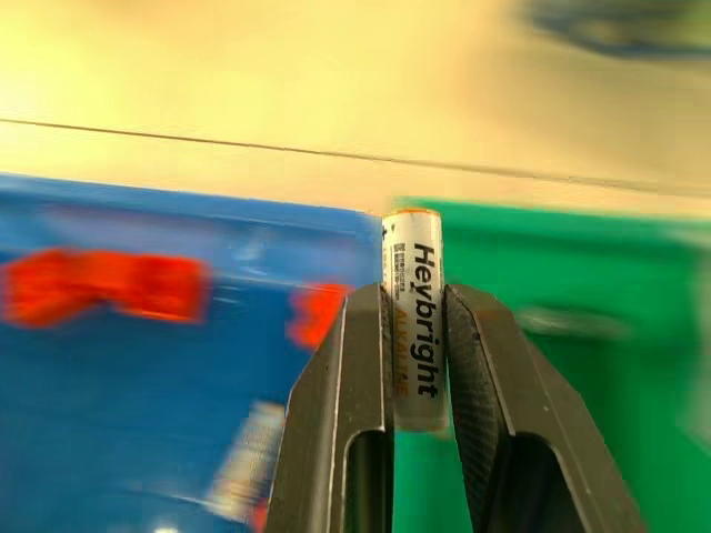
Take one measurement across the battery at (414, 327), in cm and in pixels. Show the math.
True span ≈ 4.6 cm
Opposite edges: (410, 209), (419, 431)
Span in pixels = √((419 − 410)² + (431 − 209)²) = 222 px
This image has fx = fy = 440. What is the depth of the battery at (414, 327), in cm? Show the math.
Depth = focal length × true span / span in pixels = 440 × 4.6 / 222 = 9.1 cm
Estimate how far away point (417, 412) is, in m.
0.086
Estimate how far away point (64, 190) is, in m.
0.214
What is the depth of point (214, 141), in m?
0.270
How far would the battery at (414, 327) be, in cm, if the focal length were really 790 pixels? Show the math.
Depth = focal length × true span / span in pixels = 790 × 4.6 / 222 = 16.4 cm
